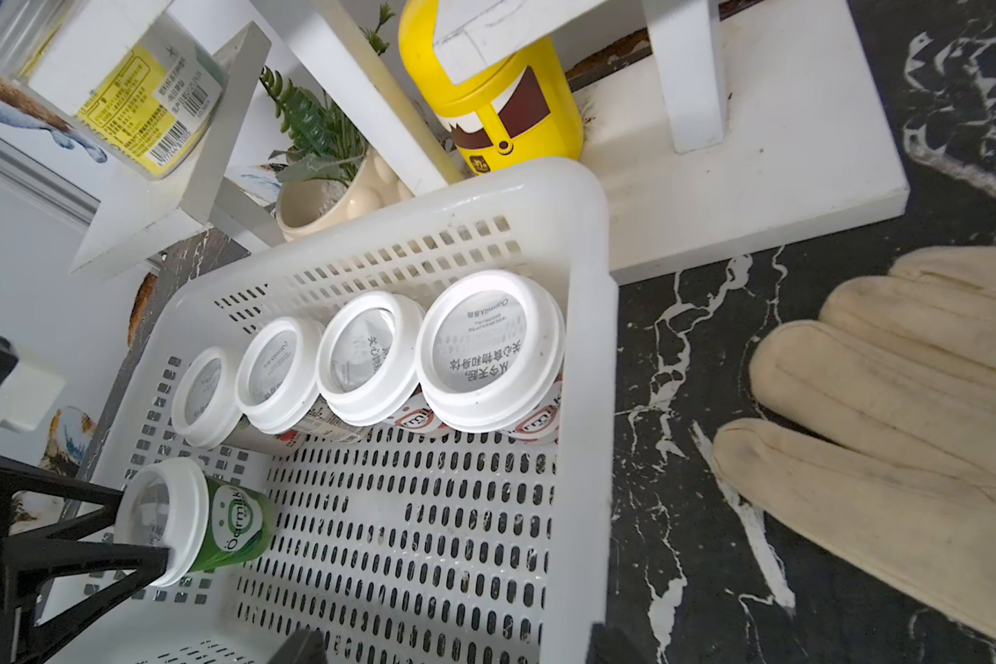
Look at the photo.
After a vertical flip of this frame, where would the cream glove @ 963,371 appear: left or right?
right
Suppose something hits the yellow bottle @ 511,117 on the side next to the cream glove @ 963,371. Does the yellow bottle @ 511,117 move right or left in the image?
left
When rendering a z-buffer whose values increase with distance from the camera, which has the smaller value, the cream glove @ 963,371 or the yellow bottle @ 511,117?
the cream glove
